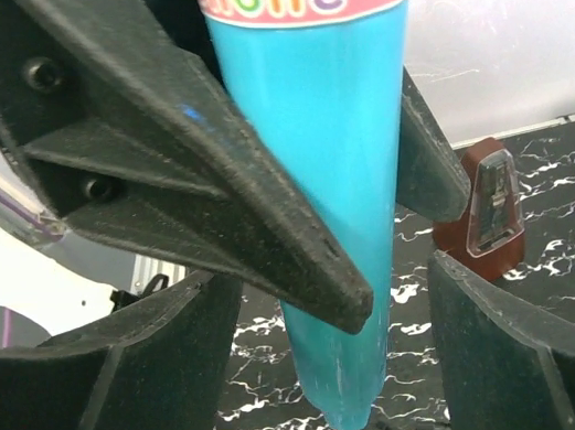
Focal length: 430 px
Would you say the brown metronome is left or right of the gripper?
right
How deep is the brown metronome relative to the fingertips, in the gripper's pointing direction? I need it in centimeters. Number only.
23.5
